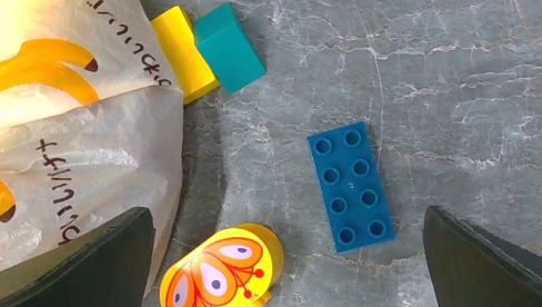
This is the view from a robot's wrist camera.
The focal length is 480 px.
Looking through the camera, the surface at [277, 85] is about 272 mm away.
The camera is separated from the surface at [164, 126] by 247 mm.
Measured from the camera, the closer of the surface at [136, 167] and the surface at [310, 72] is the surface at [136, 167].
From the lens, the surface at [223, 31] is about 258 mm away.
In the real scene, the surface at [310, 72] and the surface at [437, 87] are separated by 69 mm, point to point.
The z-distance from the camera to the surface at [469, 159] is 247 mm.
